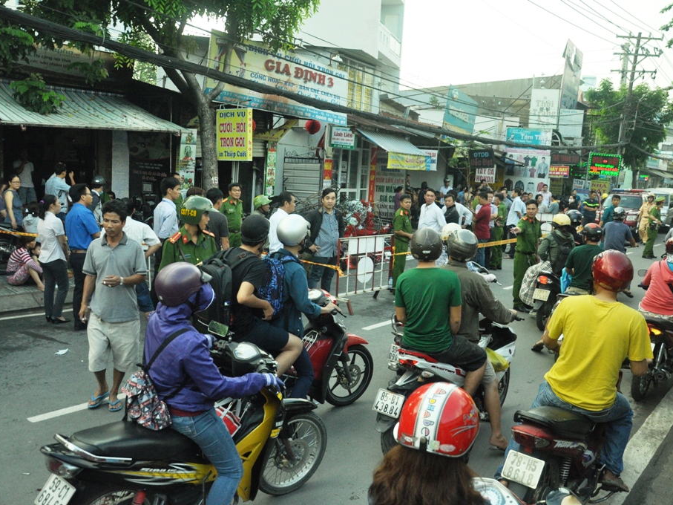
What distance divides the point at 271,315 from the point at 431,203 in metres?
6.60

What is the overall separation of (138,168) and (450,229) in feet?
33.9

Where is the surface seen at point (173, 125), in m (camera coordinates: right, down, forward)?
(-3.49, -2.70, 13.09)

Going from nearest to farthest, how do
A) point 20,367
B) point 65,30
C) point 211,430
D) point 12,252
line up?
point 211,430 < point 20,367 < point 65,30 < point 12,252

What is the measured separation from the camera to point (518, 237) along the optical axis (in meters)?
9.57

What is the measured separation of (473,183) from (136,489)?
2642 cm

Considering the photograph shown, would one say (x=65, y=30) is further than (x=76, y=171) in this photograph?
No

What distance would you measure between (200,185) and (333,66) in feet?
26.3

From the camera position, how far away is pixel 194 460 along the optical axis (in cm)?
316

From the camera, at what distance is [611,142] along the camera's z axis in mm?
37459

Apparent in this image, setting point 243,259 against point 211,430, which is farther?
point 243,259

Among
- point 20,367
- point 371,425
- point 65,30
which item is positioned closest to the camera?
point 371,425

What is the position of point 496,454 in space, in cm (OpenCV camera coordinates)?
(126, 158, 480)

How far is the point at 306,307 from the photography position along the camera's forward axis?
4524 mm

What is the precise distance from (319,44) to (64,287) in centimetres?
1591

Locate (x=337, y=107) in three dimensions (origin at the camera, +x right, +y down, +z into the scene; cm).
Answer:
(2, -296, 1250)

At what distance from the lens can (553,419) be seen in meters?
3.35

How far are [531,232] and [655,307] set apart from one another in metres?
3.01

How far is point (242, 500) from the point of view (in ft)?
11.9

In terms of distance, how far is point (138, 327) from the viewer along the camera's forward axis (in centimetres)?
522

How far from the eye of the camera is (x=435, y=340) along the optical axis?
4.35 meters

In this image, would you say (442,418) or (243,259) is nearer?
(442,418)

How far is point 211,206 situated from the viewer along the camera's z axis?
252 inches
